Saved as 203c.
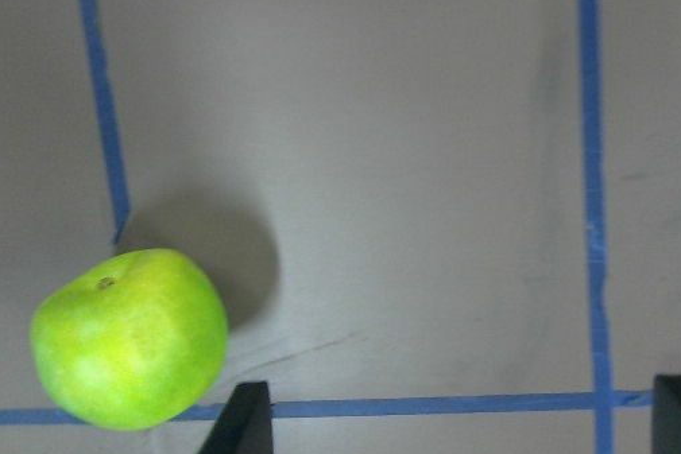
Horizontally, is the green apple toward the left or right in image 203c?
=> left
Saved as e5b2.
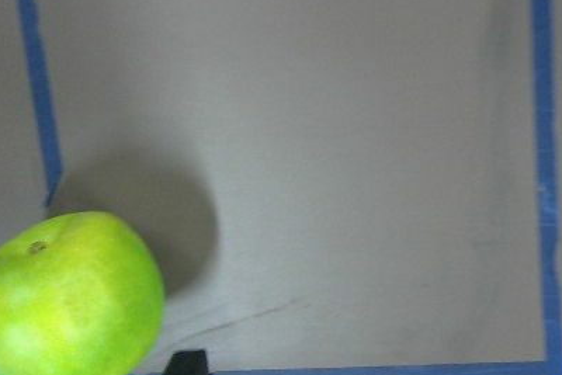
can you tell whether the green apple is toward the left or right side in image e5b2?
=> left
